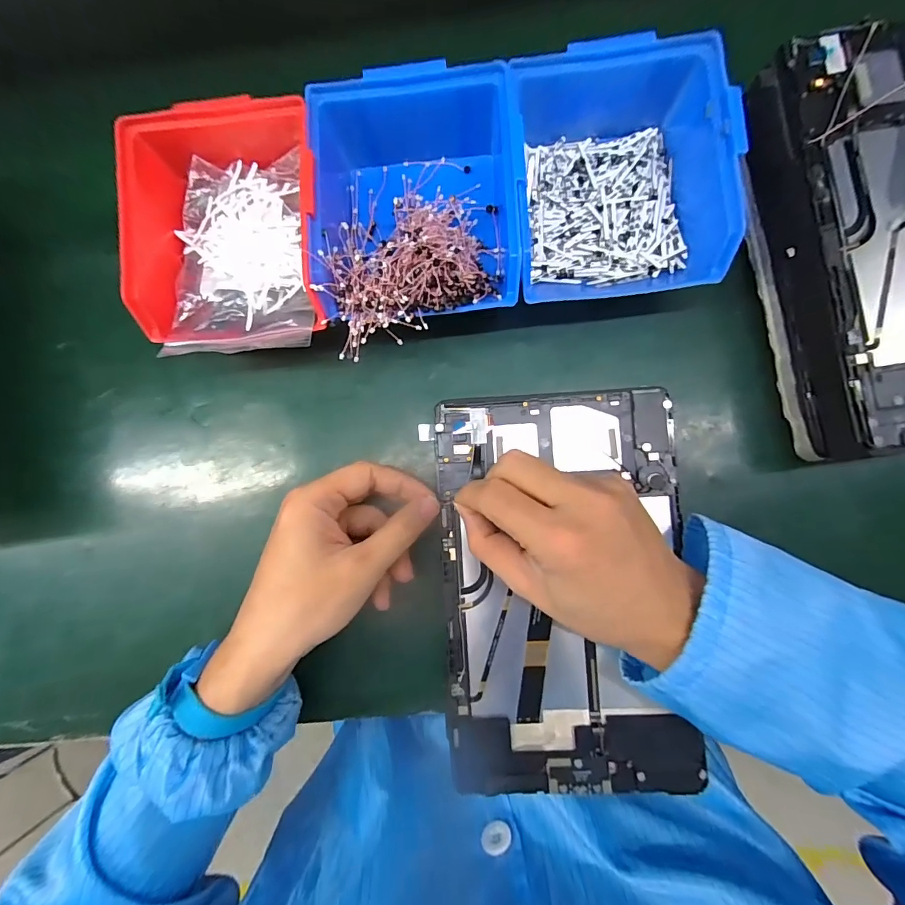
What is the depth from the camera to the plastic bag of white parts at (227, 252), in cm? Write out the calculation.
Edge pixels: (237, 160), (236, 353)
Physical span across the line of sight: about 13.3 cm
Span in the image = sqrt((237 - 236)^2 + (353 - 160)^2) = 193 px
Focal length: about 420 px
Depth = focal length * physical span / span in the image = 420 * 13.3 / 193 = 28.9 cm
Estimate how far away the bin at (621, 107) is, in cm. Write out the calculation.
Edge pixels: (626, 36), (626, 296)
Physical span across the line of sight: about 16.7 cm
Span in the image = 296 - 36 = 260 px
Depth = focal length * physical span / span in the image = 420 * 16.7 / 260 = 27.0 cm
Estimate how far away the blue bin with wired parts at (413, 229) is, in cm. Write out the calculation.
Edge pixels: (415, 63), (415, 329)
Physical span across the line of sight: about 17.3 cm
Span in the image = 329 - 63 = 266 px
Depth = focal length * physical span / span in the image = 420 * 17.3 / 266 = 27.3 cm
